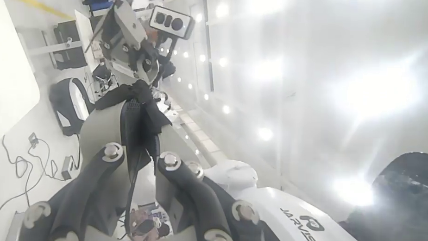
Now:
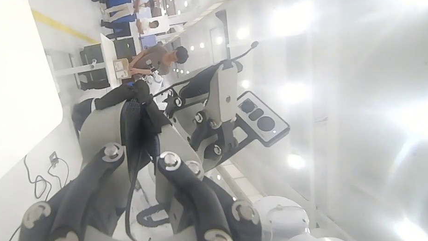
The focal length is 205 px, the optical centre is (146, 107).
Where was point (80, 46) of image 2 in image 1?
[54, 23]
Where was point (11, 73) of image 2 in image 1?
out of view
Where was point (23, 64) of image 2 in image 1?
out of view
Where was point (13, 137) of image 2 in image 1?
out of view
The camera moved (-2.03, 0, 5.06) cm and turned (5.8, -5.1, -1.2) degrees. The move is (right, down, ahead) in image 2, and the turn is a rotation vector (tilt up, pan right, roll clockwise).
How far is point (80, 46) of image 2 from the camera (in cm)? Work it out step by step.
Match in image 1: (54, 23)
Lens distortion: small
Without the rotation = (54, 23) rotated by (-5.8, 5.1, 1.2) degrees = (79, 47)
Parallax in x = 79 - 80 = -1 px, too small to triangulate
Depth by eye: about 324.8 cm
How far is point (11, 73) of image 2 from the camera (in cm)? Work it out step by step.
Match in image 1: out of view, so can't triangulate
Depth by eye: about 44.5 cm
